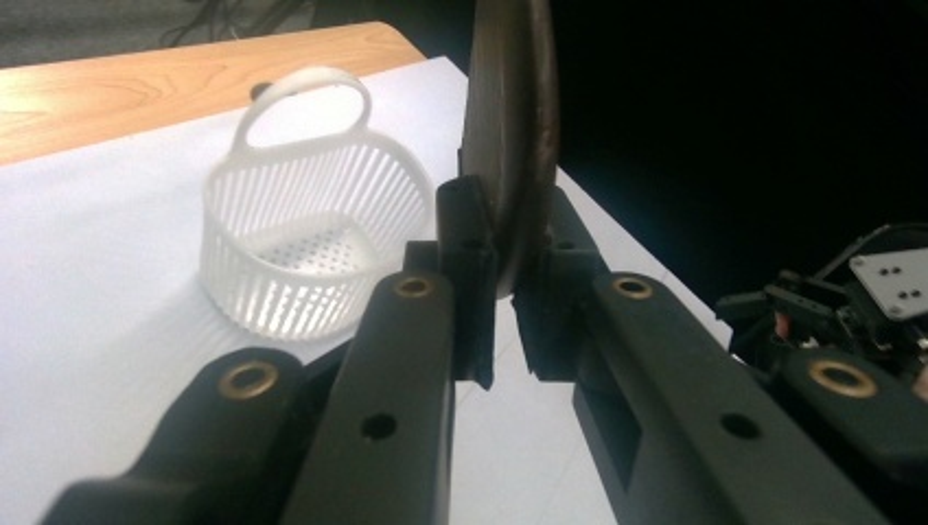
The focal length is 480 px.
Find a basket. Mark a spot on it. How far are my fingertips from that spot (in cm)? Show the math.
Where the fingertips would meet: pixel (485, 242), depth ≈ 10.8 cm
Basket: pixel (311, 235), depth ≈ 35.7 cm
Ahead = object depth - fingertip depth = 35.7 - 10.8 = 24.9 cm
Right of the fingertips ≈ -11.9 cm
Down from the fingertips ≈ -1.6 cm
Distance = √(ahead² + right² + down²) = √(24.9² + (-11.9)² + (-1.6)²) = 27.6 cm
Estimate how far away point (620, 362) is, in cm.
7.0
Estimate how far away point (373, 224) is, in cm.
36.3
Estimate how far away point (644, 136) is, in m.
1.023
